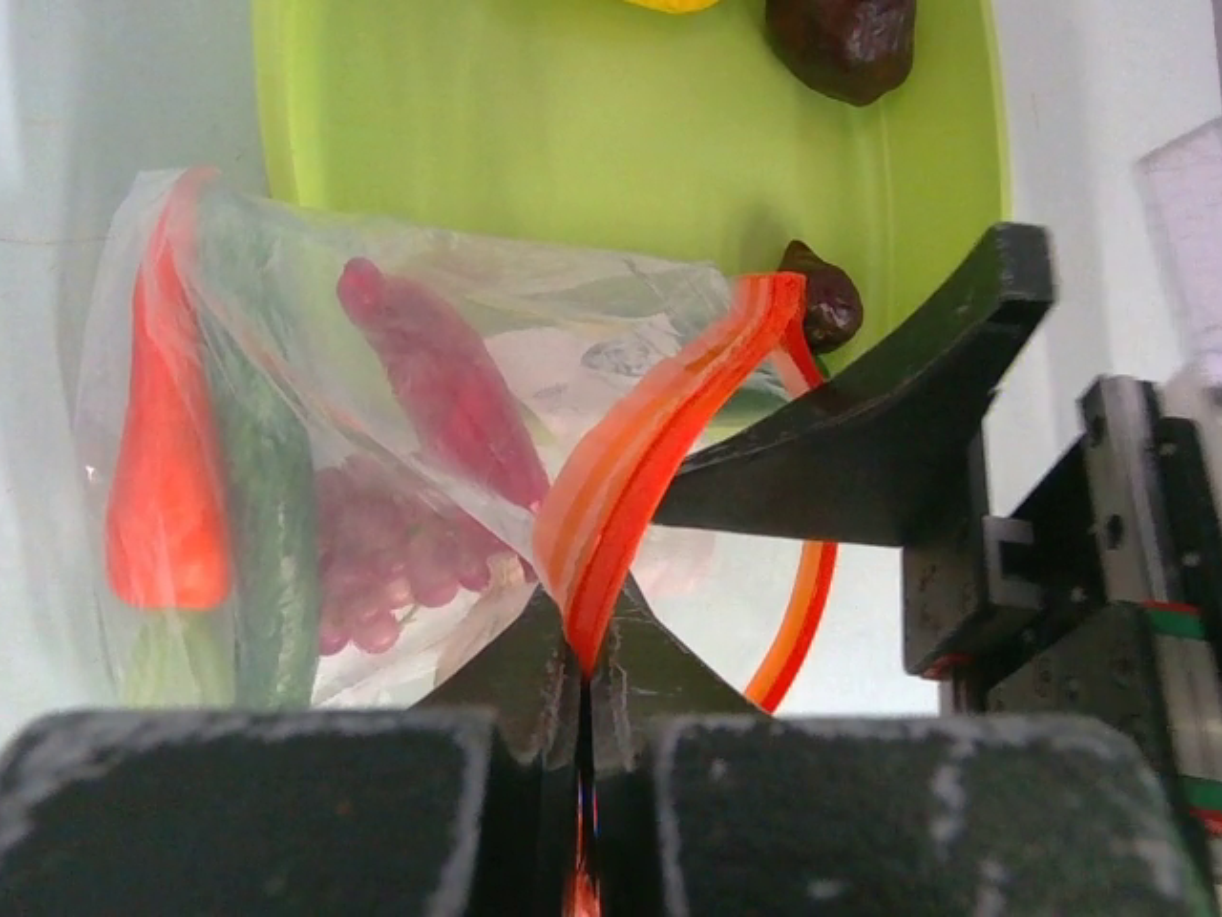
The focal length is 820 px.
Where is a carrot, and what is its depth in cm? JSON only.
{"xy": [168, 568], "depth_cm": 27.0}
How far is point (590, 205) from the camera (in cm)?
39.9
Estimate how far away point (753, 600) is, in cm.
43.6
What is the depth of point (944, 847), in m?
0.031
